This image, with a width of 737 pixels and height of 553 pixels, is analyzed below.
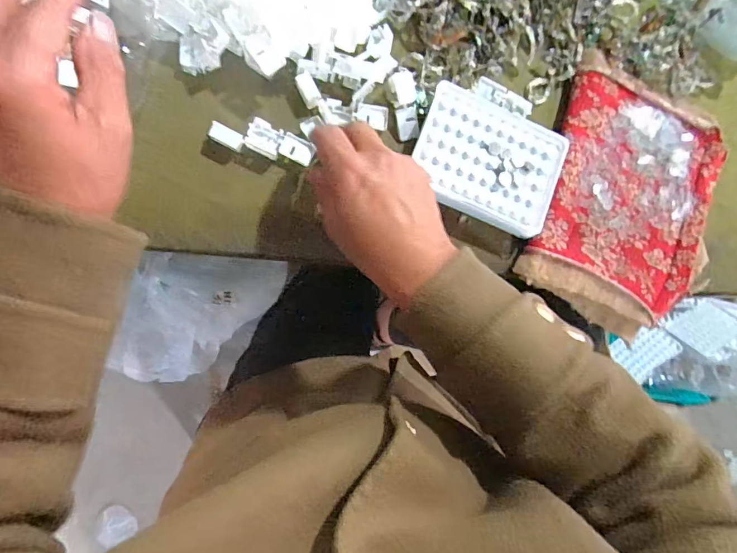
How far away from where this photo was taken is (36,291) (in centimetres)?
21.6

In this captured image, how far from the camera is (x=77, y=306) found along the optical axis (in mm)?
234

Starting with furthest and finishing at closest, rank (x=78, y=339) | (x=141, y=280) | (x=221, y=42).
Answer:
(x=141, y=280) → (x=221, y=42) → (x=78, y=339)

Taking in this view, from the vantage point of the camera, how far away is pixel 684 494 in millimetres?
236

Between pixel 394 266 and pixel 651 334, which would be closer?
pixel 394 266

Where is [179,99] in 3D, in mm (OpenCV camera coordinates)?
(-154, -144, 356)

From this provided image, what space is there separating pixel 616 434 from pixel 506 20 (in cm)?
36.0

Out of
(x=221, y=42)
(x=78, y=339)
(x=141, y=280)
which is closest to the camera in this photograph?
(x=78, y=339)

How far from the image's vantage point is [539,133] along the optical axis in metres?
0.39

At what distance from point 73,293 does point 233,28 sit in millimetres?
234

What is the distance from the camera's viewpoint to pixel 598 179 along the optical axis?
41.1cm

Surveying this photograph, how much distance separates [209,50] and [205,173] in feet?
0.31

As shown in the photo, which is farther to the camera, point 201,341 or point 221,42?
point 201,341

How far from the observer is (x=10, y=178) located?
202 mm

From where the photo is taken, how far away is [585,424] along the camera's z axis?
25.5cm

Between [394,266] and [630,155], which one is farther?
[630,155]

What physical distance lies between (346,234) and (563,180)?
227 millimetres

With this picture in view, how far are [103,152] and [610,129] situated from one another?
420 millimetres

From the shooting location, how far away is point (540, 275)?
0.38 meters

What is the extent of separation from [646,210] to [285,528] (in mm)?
408

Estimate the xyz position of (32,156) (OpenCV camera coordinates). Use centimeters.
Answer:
(-15.6, -5.6, 20.3)

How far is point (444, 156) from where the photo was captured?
1.231 ft

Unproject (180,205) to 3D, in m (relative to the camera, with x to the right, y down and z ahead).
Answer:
(-0.151, -0.057, 0.352)
